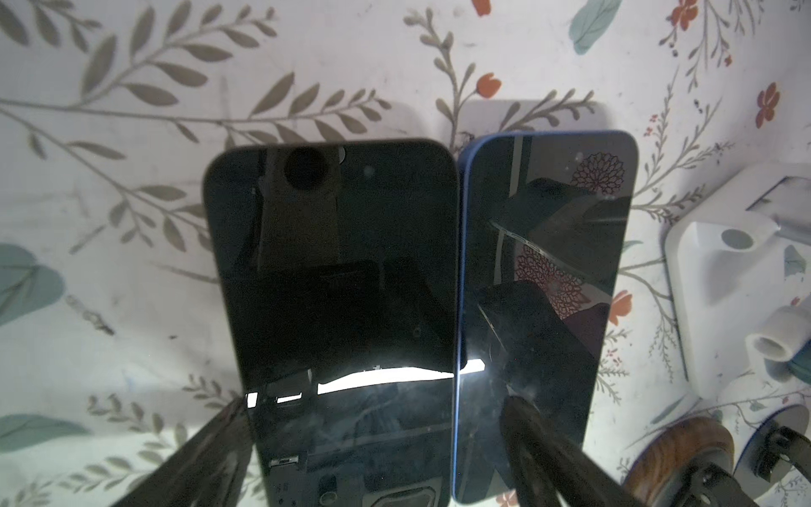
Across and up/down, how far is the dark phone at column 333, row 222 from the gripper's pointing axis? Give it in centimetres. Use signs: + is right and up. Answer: [-1.3, 5.8]
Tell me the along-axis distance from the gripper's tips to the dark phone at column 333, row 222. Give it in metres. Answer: 0.015
